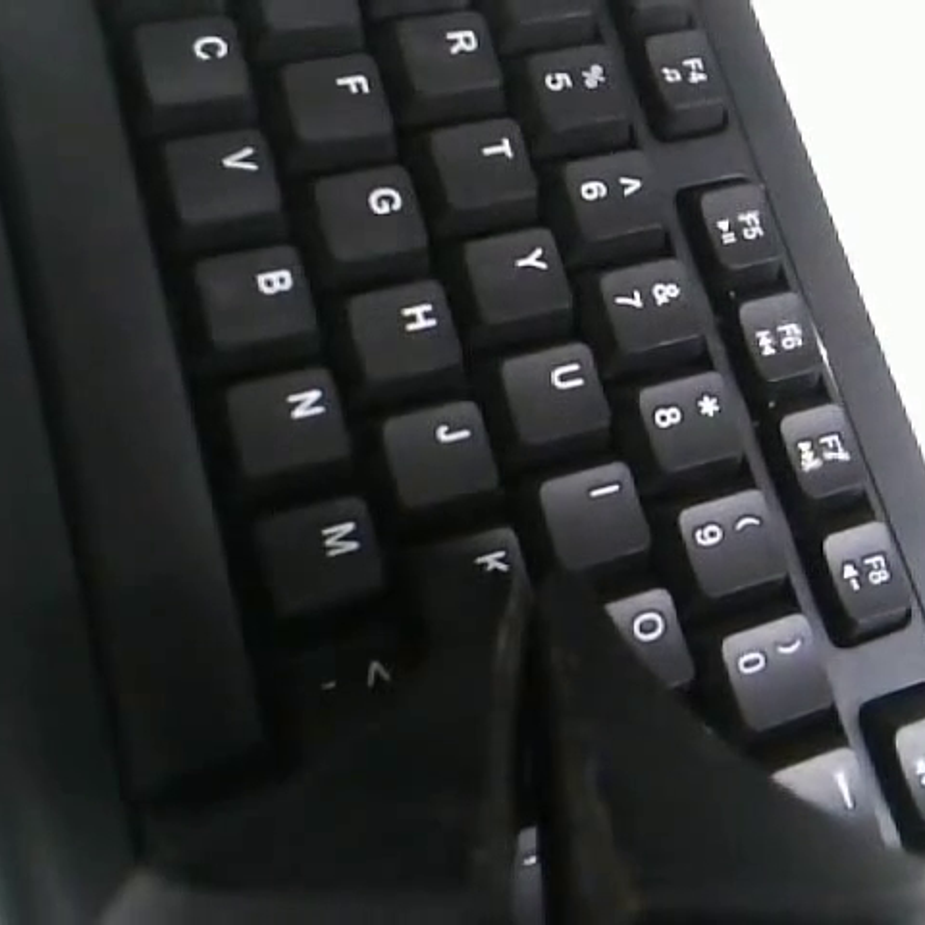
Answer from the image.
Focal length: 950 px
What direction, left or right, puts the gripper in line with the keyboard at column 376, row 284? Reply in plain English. Aligning the TCP with the keyboard at column 376, row 284 requires a shift to the left.
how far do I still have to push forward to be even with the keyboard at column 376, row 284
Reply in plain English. The remaining forward travel before the fingers are even with the keyboard at column 376, row 284 is 39 millimeters.
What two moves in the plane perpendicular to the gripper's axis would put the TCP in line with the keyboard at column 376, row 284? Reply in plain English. The in-plane displacement from the gripper axis to the keyboard at column 376, row 284 amounts to 22 millimeters left and 44 millimeters up.
